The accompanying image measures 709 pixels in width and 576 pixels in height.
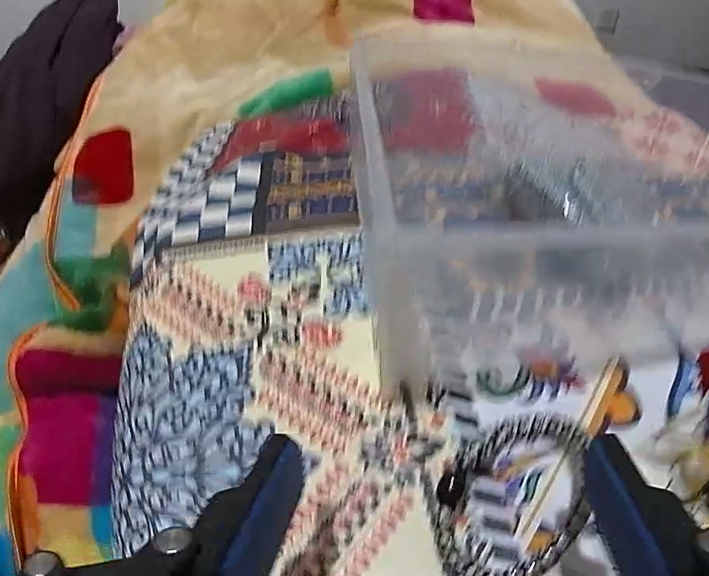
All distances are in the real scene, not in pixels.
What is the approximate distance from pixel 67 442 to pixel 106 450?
37 millimetres

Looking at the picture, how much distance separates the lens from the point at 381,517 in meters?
0.15

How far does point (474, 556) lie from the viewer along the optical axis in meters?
0.14

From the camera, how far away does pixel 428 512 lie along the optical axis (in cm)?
14.7

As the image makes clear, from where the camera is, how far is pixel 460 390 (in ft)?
0.58

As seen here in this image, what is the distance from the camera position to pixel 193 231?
0.814 ft

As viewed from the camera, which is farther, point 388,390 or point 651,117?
point 651,117

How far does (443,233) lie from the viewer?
125 mm

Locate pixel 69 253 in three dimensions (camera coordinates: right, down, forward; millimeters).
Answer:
(-287, -37, 434)

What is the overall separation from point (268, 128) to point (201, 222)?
137 millimetres

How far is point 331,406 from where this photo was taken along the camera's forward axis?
0.18 metres

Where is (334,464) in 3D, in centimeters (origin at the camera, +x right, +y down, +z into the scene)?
(-0.8, 5.9, 16.0)

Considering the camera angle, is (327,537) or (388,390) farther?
(388,390)

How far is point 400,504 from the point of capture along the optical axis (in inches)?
5.88

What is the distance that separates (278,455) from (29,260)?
18.71 inches

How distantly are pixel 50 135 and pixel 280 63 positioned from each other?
1.067ft

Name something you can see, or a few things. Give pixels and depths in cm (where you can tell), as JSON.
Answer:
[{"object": "peach blanket", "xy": [299, 6], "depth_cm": 54.2}, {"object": "clear plastic bin", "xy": [572, 199]}]

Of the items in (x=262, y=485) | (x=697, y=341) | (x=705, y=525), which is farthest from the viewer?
(x=697, y=341)
